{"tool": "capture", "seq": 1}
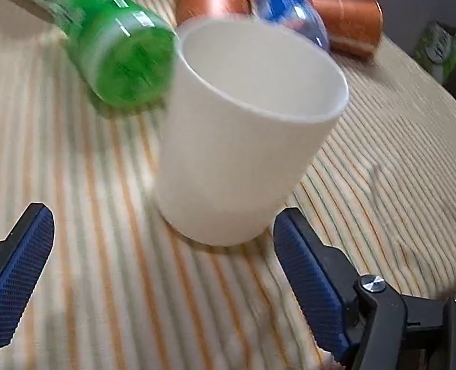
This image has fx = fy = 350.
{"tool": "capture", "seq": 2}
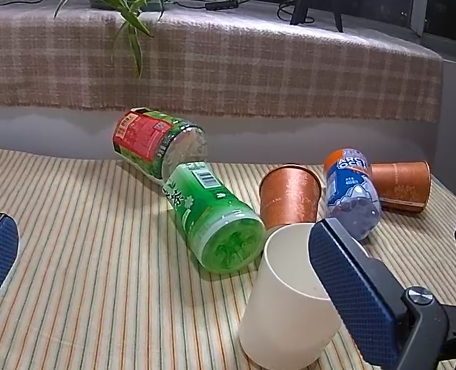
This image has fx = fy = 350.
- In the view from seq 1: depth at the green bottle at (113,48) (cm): 19
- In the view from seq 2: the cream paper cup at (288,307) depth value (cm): 20
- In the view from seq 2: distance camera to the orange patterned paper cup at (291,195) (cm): 35
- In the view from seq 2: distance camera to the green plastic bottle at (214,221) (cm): 30
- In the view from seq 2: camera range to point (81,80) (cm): 44
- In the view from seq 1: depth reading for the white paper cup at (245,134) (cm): 12
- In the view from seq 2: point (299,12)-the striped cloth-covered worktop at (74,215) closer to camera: striped cloth-covered worktop at (74,215)
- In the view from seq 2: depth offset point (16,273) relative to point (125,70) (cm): -18
